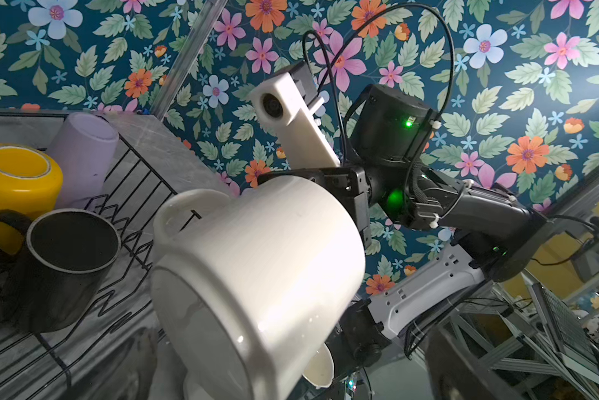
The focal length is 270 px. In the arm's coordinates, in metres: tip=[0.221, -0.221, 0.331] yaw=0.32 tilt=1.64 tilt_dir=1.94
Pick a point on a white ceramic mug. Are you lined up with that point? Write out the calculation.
White ceramic mug: pixel (257, 276)
Going straight down, the gripper lands at: (267, 369)
Error right in the picture ≈ -0.018 m
Error up in the picture ≈ 0.016 m
Picture right, in the arm's axes = (cos(yaw), sin(yaw)) = (cos(0.32), sin(0.32)) = (0.949, 0.315)
Picture up, in the arm's axes = (-sin(yaw), cos(yaw)) = (-0.315, 0.949)
Move = error right · picture right + error up · picture up = -0.018 · (0.949, 0.315) + 0.016 · (-0.315, 0.949) = (-0.022, 0.010) m
Target = tip + move = (0.221, -0.221) + (-0.022, 0.010) = (0.199, -0.211) m
Length of the move = √((-0.022)² + 0.010²) = 0.024 m
Lined up (within 0.02 m)? 0.024 ≥ 0.02, so no
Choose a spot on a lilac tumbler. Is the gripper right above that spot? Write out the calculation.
Lilac tumbler: pixel (83, 145)
Going straight down, the gripper lands at: (267, 369)
Error right in the picture ≈ -0.213 m
Error up in the picture ≈ 0.280 m
Picture right, in the arm's axes = (cos(yaw), sin(yaw)) = (cos(0.32), sin(0.32)) = (0.949, 0.315)
Picture up, in the arm's axes = (-sin(yaw), cos(yaw)) = (-0.315, 0.949)
Move = error right · picture right + error up · picture up = -0.213 · (0.949, 0.315) + 0.280 · (-0.315, 0.949) = (-0.290, 0.199) m
Target = tip + move = (0.221, -0.221) + (-0.290, 0.199) = (-0.069, -0.022) m
Length of the move = √((-0.290)² + 0.199²) = 0.352 m
Lined up (within 0.02 m)? 0.352 ≥ 0.02, so no
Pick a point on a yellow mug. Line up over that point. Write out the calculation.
Yellow mug: pixel (9, 176)
Going straight down, the gripper lands at: (267, 369)
Error right in the picture ≈ -0.223 m
Error up in the picture ≈ 0.196 m
Picture right, in the arm's axes = (cos(yaw), sin(yaw)) = (cos(0.32), sin(0.32)) = (0.949, 0.315)
Picture up, in the arm's axes = (-sin(yaw), cos(yaw)) = (-0.315, 0.949)
Move = error right · picture right + error up · picture up = -0.223 · (0.949, 0.315) + 0.196 · (-0.315, 0.949) = (-0.273, 0.116) m
Target = tip + move = (0.221, -0.221) + (-0.273, 0.116) = (-0.052, -0.105) m
Length of the move = √((-0.273)² + 0.116²) = 0.297 m
Lined up before the move (within 0.02 m)? 0.297 ≥ 0.02, so no
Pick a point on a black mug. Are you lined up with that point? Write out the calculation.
Black mug: pixel (64, 259)
Going straight down, the gripper lands at: (267, 369)
Error right in the picture ≈ -0.130 m
Error up in the picture ≈ 0.153 m
Picture right, in the arm's axes = (cos(yaw), sin(yaw)) = (cos(0.32), sin(0.32)) = (0.949, 0.315)
Picture up, in the arm's axes = (-sin(yaw), cos(yaw)) = (-0.315, 0.949)
Move = error right · picture right + error up · picture up = -0.130 · (0.949, 0.315) + 0.153 · (-0.315, 0.949) = (-0.172, 0.104) m
Target = tip + move = (0.221, -0.221) + (-0.172, 0.104) = (0.049, -0.117) m
Length of the move = √((-0.172)² + 0.104²) = 0.201 m
Lined up (within 0.02 m)? 0.201 ≥ 0.02, so no
